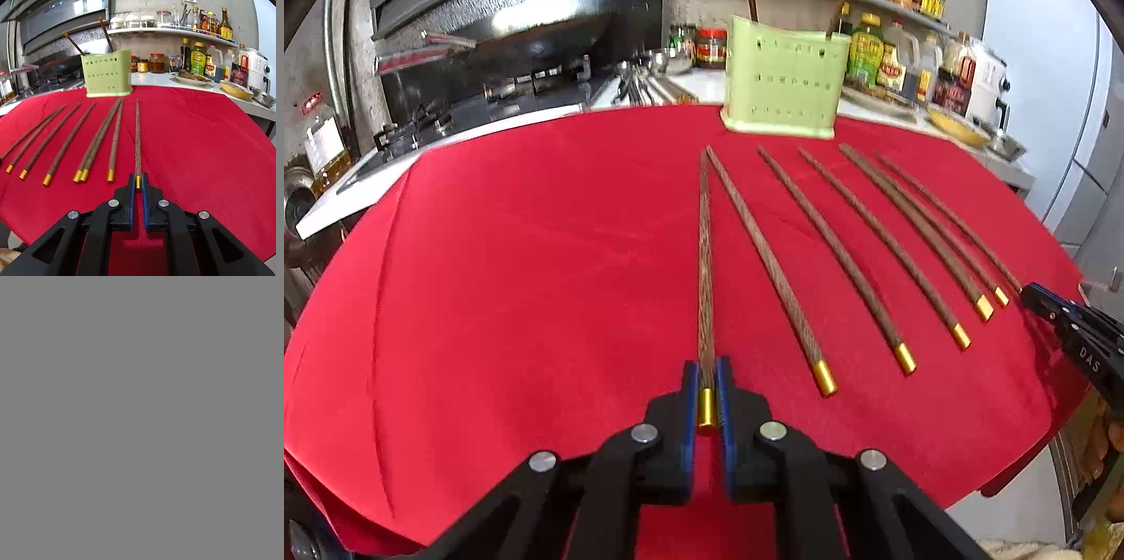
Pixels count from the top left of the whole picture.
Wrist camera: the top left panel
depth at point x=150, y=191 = 3.4 inches
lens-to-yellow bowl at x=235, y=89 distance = 15.9 inches
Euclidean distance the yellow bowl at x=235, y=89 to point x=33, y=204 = 26.6 inches
